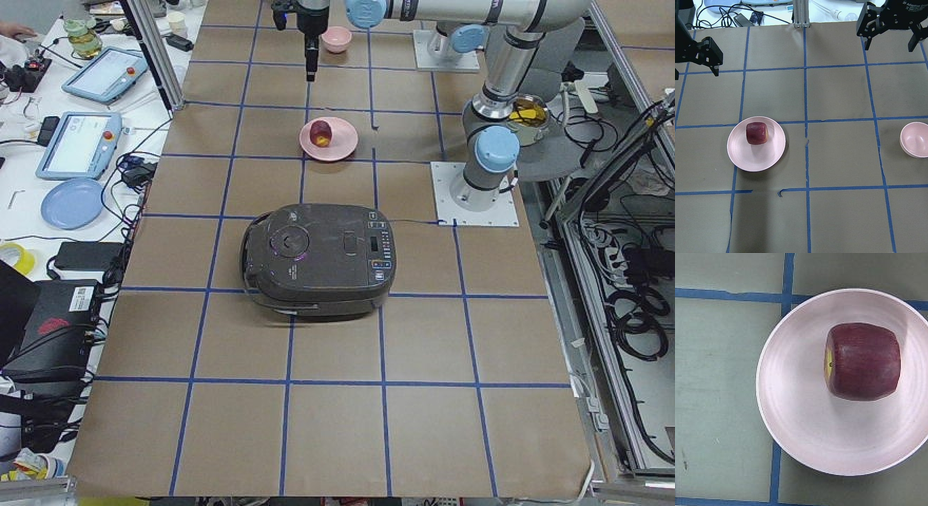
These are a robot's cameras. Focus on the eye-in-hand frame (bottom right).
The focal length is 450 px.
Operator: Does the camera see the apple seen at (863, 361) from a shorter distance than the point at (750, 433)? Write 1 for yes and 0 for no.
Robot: 1
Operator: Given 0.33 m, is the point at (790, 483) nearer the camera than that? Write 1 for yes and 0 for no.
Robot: 0
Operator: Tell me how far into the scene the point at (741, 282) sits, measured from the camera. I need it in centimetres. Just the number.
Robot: 45.8
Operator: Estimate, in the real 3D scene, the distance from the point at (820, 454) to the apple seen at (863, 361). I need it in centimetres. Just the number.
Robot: 13.7
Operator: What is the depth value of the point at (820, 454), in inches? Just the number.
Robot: 19.5
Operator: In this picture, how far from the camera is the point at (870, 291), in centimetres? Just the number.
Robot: 43.9
